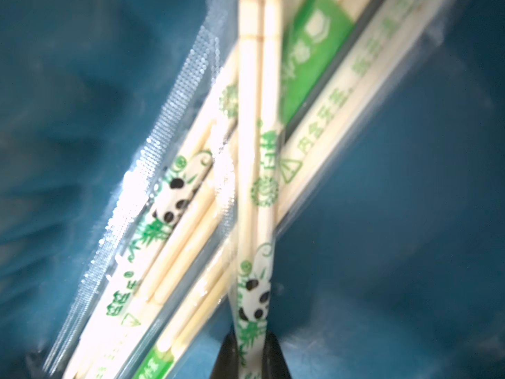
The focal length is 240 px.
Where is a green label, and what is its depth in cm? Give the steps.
Position in the image: (321, 27)
Endpoints: (284, 45), (323, 71)
Span in pixels = √((323 − 284)² + (71 − 45)²) = 47 px
True span ≈ 1.1 cm
Depth = focal length × true span ÷ span in pixels = 240 × 1.1 ÷ 47 = 5.6 cm
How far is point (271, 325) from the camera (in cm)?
8.8
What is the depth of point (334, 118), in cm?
6.0
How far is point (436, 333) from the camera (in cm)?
8.1
